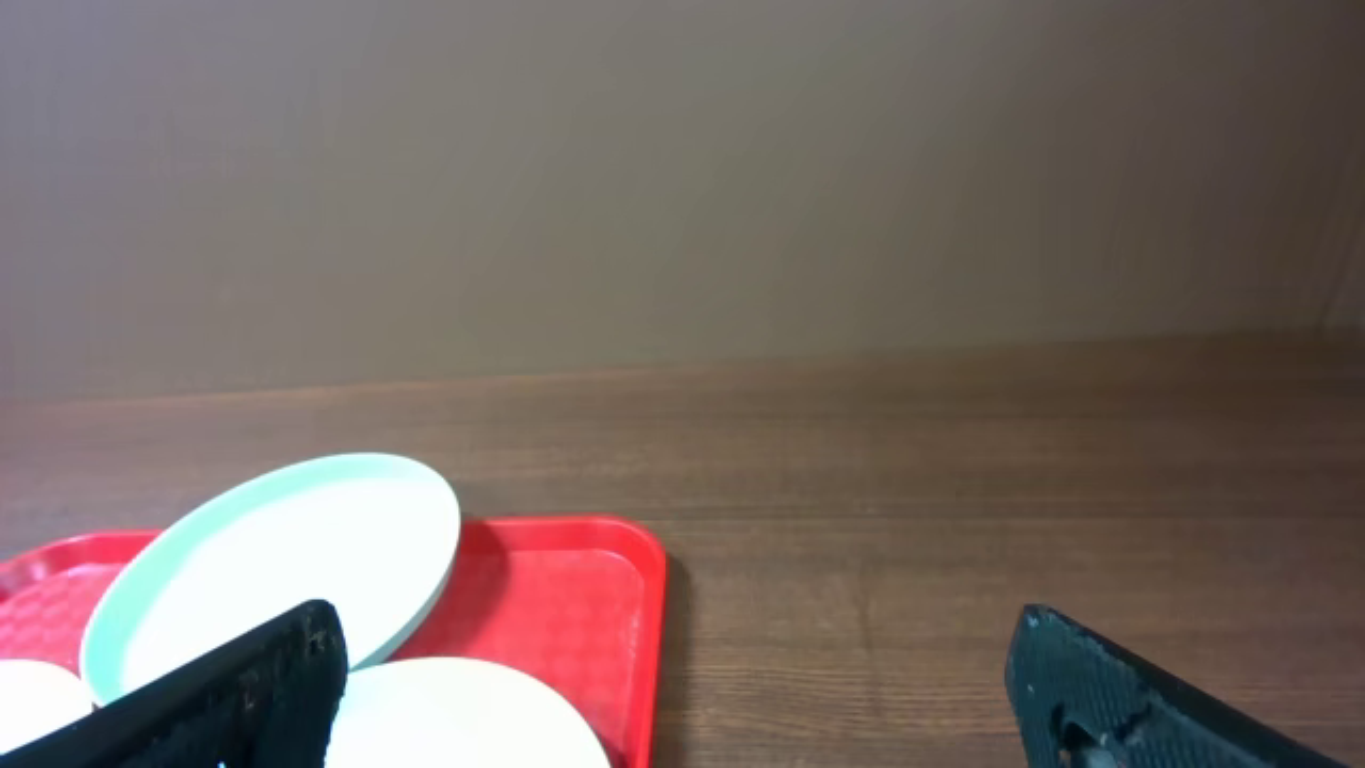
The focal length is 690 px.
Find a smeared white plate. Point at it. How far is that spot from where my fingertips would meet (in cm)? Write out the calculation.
Where the fingertips would meet: at (674, 635), depth ≈ 9.5 cm
Smeared white plate: at (333, 532), depth ≈ 41.5 cm
Forward = object depth − fingertip depth = 41.5 − 9.5 = 32.0 cm
Right of the fingertips ≈ -20.6 cm
Down from the fingertips ≈ 5.6 cm
Distance = √(forward² + right² + down²) = √(32.0² + (-20.6)² + 5.6²) = 38.5 cm
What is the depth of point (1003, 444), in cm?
46.8
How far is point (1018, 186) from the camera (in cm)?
54.7
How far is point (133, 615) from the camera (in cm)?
35.6
